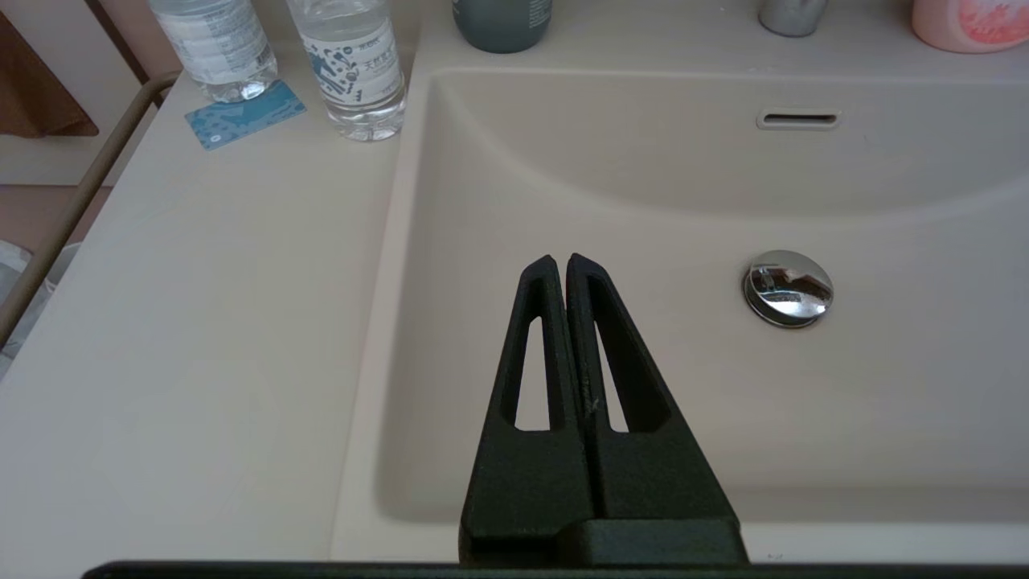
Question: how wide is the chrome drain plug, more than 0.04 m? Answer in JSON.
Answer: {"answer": true}

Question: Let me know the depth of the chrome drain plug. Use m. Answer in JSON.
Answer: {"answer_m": 0.430}

